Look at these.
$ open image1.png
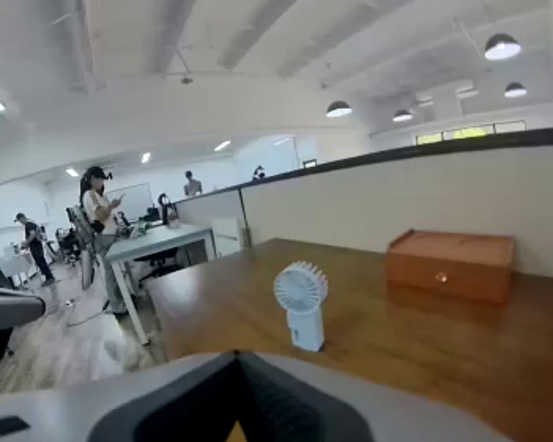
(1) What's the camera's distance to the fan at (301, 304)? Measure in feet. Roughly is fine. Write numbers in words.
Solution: One foot
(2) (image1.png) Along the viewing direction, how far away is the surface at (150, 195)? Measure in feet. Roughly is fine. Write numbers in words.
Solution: Sixteen feet
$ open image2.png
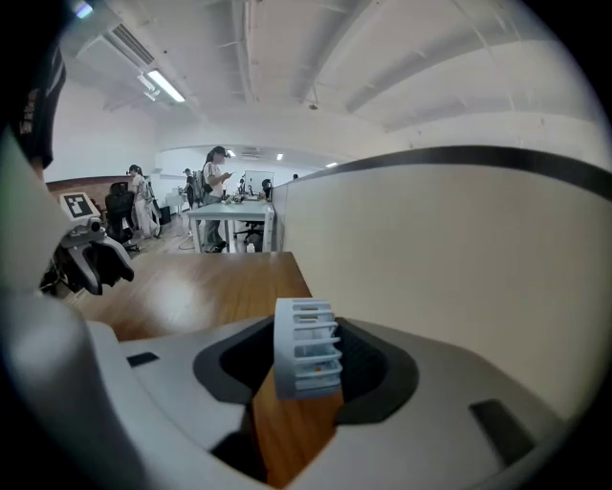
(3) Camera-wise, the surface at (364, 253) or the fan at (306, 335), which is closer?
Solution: The fan at (306, 335)
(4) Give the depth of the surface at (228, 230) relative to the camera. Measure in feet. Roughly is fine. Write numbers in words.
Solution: Seven feet
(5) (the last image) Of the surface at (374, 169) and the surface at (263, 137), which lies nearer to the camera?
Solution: The surface at (374, 169)
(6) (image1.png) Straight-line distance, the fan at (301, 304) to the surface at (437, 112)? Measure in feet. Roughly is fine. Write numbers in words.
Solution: Twenty-two feet
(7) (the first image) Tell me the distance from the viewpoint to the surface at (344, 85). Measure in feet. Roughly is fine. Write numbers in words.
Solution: Eighteen feet
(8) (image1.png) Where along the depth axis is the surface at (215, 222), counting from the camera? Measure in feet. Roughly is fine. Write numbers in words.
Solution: Five feet
